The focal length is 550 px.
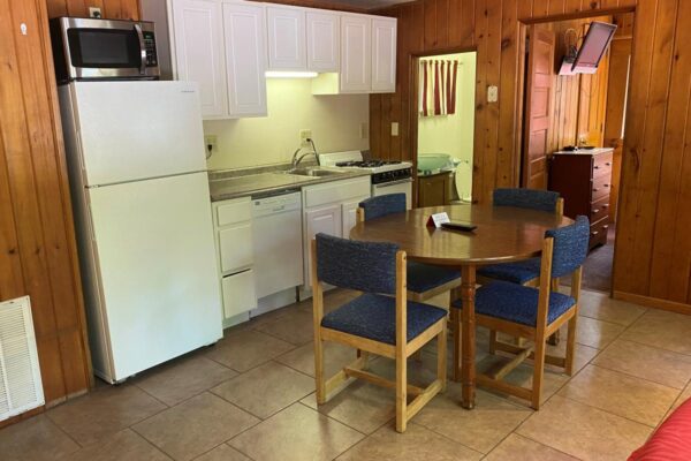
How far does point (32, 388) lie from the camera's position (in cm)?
263

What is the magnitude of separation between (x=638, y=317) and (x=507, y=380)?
53.2 inches

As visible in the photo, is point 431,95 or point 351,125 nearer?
point 351,125

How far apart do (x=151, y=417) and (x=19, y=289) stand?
2.82 ft

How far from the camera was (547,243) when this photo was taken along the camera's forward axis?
2.39m

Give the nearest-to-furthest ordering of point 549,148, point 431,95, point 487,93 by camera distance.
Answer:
1. point 487,93
2. point 549,148
3. point 431,95

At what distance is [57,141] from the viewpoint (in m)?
2.62

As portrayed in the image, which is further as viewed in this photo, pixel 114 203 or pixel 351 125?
pixel 351 125

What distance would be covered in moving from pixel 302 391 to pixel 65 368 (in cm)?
120

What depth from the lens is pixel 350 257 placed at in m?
2.26

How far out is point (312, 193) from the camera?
392 cm

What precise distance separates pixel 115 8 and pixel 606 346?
3461 millimetres

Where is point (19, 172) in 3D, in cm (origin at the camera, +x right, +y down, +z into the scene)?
(-149, -27, 252)

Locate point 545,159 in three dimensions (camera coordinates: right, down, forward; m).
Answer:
(1.84, -0.65, 5.07)

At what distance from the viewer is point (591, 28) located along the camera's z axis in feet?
15.7

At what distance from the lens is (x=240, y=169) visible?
414 centimetres

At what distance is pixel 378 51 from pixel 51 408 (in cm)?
350

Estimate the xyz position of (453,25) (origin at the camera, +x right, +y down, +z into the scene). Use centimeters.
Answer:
(87, -166, 446)

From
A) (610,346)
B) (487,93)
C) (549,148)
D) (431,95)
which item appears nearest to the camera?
(610,346)

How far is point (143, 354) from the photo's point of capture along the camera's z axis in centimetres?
295

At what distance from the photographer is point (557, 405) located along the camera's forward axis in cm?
263

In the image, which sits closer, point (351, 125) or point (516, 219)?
point (516, 219)

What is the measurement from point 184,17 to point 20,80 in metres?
1.09
